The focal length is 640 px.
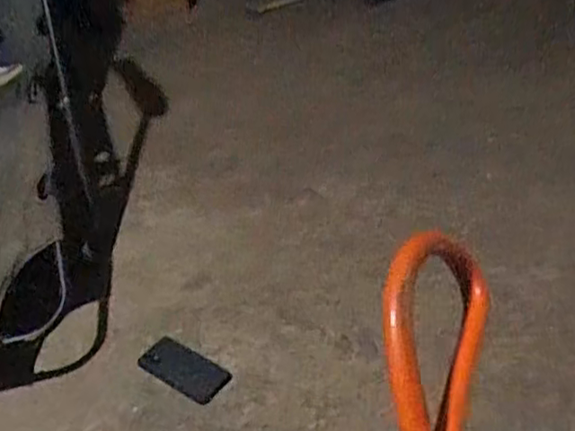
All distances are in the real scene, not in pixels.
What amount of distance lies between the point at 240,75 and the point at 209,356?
0.63 m

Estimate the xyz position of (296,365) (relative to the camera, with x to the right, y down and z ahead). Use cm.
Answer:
(1.4, 24.8, 105.4)

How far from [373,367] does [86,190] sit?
1.961 feet

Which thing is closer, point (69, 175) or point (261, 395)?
point (261, 395)

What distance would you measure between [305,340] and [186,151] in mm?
591

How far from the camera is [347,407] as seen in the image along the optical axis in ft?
3.26

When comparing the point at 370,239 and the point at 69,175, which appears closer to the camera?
the point at 69,175

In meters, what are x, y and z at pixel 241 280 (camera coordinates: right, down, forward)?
(-0.087, 0.123, 1.202)

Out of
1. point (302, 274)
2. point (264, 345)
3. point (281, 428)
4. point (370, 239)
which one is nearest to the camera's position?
point (281, 428)

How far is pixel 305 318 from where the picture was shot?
3.755 ft

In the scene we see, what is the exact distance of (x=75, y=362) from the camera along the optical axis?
1063mm

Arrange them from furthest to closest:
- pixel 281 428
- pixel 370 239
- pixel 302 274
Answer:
pixel 370 239 → pixel 302 274 → pixel 281 428

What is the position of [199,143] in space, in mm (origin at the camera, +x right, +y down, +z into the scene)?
(-207, -169, 1489)

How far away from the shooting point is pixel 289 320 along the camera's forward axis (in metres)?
1.13

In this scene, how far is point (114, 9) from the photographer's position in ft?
4.10

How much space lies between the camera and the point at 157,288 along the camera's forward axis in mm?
1198

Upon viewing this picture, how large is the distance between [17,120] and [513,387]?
36.80 inches

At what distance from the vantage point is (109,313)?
1.15m

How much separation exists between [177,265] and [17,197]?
32.7cm

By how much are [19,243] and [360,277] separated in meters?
0.62

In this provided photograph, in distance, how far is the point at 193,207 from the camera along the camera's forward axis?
4.239ft

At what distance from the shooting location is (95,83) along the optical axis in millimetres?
1422
